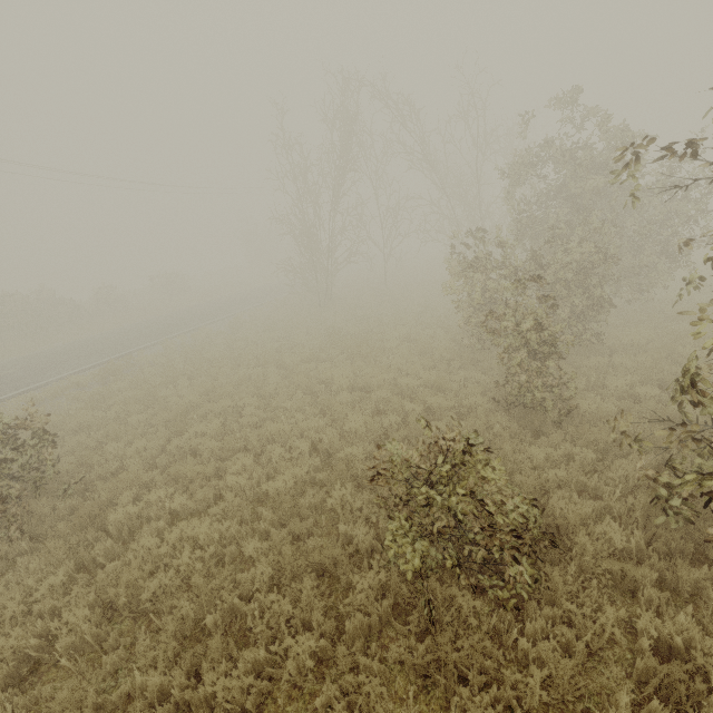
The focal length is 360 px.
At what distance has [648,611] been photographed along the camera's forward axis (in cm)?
433

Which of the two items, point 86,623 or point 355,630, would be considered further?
point 86,623

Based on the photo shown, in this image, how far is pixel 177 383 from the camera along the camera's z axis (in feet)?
43.3

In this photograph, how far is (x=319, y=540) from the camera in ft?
19.0

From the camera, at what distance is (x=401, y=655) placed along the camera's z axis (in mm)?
4129

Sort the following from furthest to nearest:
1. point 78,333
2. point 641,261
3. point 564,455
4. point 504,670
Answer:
1. point 78,333
2. point 641,261
3. point 564,455
4. point 504,670

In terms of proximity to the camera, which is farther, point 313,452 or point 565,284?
point 565,284

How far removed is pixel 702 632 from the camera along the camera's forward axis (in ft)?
12.5

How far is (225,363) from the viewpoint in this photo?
1401cm

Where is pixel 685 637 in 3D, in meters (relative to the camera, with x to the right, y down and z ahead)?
(3.49, 2.98, 3.78)

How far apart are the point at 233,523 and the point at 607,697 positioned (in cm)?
528

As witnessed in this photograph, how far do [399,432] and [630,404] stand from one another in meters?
5.11

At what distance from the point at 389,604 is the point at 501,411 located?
518 cm

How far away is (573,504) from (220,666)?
512 centimetres

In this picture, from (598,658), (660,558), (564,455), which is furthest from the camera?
(564,455)

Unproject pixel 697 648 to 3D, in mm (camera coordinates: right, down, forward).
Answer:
(3509, 3006, 3664)

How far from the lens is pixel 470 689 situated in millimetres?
3744

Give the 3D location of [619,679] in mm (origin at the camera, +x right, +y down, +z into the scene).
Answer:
(2776, 3398, 3756)

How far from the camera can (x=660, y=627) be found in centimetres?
388

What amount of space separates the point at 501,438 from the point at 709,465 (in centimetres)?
306

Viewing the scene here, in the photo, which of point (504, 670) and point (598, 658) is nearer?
point (504, 670)

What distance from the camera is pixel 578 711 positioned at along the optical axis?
3.56 metres
